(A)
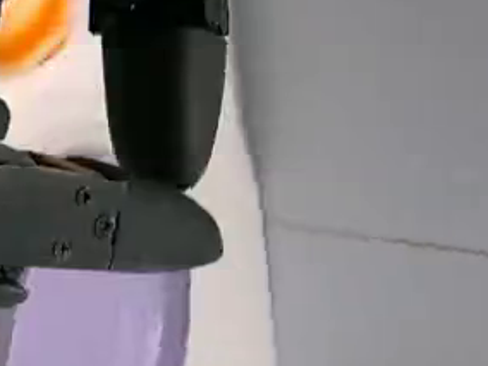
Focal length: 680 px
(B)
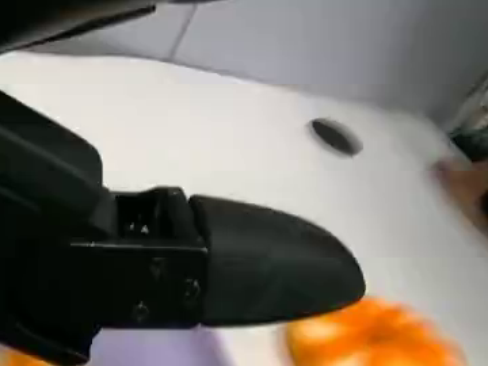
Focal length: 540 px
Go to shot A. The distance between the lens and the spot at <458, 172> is 56.7 cm.
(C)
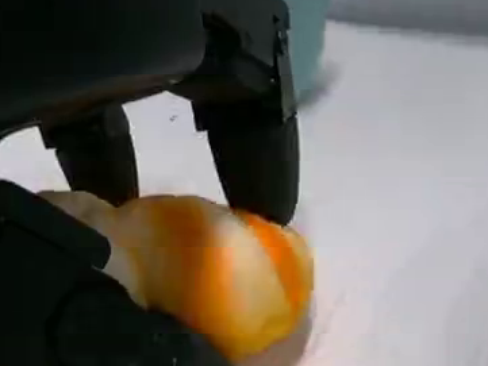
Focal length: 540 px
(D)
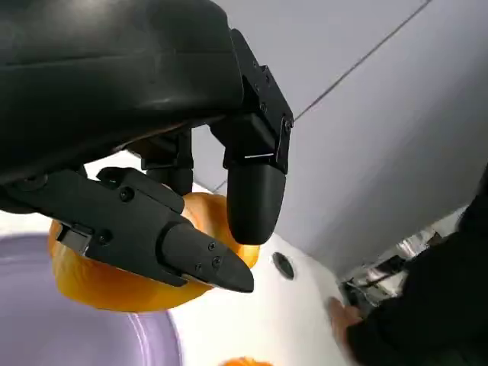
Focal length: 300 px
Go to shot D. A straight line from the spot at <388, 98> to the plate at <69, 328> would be 42.1 cm long.
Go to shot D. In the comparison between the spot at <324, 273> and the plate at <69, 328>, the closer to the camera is the plate at <69, 328>.
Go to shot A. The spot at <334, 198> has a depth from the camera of 61.3 cm.
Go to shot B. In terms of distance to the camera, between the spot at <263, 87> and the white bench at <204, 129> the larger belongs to the spot at <263, 87>.
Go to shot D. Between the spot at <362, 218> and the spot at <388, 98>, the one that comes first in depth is the spot at <388, 98>.
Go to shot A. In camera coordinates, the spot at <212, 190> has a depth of 51.8 cm.
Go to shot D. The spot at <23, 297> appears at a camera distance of 20.8 cm.
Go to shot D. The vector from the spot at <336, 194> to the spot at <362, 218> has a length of 7.5 cm.
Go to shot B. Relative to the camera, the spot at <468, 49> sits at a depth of 52.1 cm.
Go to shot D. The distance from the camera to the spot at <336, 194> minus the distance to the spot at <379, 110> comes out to 8.0 cm.
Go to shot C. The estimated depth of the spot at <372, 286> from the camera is 17.9 cm.
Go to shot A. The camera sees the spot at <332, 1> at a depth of 53.1 cm.
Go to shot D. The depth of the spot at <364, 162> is 44.7 cm.
